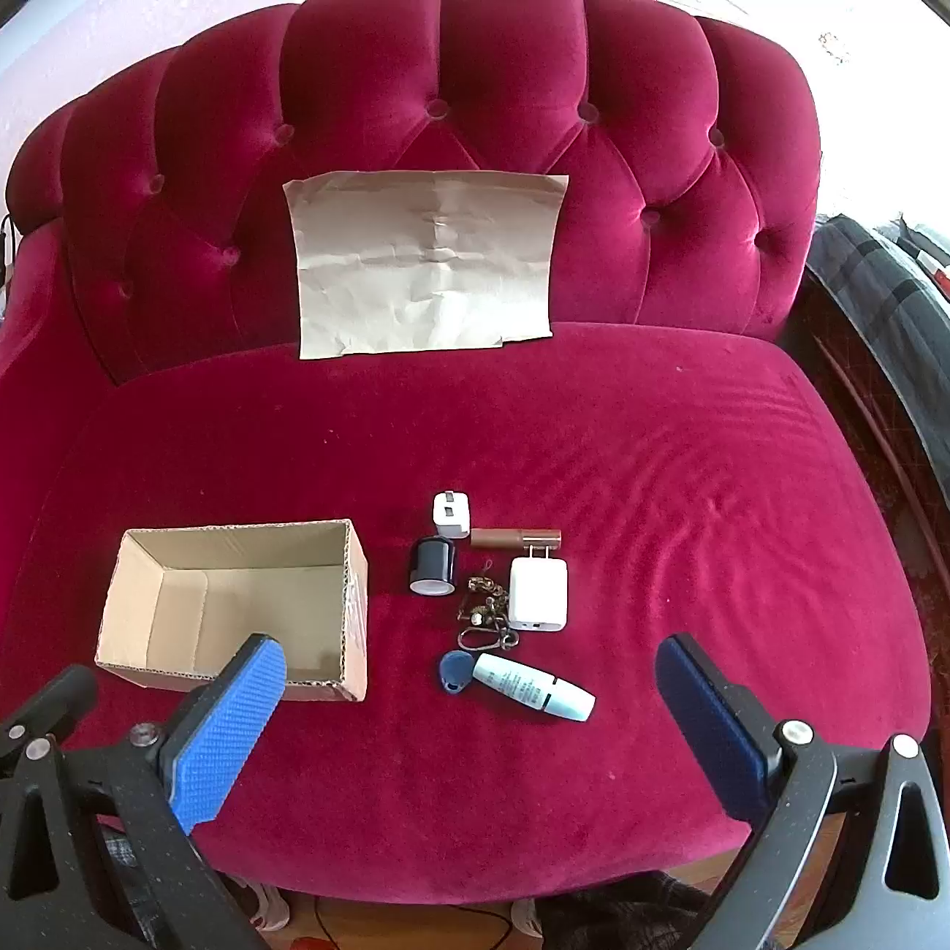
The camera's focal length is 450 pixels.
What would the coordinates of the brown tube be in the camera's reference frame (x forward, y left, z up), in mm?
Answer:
353, -30, -28
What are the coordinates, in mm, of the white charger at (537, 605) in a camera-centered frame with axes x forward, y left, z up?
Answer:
313, -45, -72
